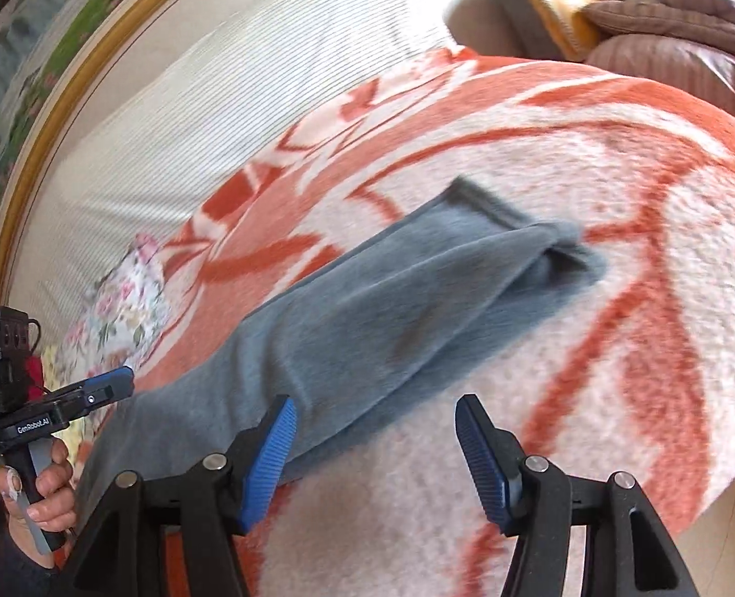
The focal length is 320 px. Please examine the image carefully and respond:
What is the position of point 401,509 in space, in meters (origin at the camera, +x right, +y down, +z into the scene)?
(0.016, 0.101, 0.130)

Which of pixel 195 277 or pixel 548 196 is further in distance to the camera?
pixel 195 277

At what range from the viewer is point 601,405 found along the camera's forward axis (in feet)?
0.355

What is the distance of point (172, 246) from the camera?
59.2 cm

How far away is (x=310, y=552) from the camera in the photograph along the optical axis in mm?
138

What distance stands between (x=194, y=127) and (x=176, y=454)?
1.923 feet

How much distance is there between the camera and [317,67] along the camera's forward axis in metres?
0.512

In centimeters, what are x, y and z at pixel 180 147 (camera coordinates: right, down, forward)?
(-37.8, -31.1, 51.9)

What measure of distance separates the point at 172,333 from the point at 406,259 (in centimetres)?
45.4

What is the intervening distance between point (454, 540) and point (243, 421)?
16.4 cm

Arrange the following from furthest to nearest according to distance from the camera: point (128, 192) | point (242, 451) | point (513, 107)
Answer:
point (128, 192) → point (513, 107) → point (242, 451)

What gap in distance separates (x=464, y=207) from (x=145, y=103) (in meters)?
0.679

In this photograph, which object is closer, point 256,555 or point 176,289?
point 256,555

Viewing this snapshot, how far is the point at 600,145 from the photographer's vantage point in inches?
7.29

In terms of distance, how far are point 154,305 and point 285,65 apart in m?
0.548

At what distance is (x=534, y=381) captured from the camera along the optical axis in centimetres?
13.2

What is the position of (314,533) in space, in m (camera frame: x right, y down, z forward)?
(-0.031, 0.132, 0.145)

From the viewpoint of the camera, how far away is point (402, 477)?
0.458 ft

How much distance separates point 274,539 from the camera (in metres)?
0.155

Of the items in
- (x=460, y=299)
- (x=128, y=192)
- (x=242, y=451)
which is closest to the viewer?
(x=242, y=451)

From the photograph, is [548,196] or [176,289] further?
[176,289]

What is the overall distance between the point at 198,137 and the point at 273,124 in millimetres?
156

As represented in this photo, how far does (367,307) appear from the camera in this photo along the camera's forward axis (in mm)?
191
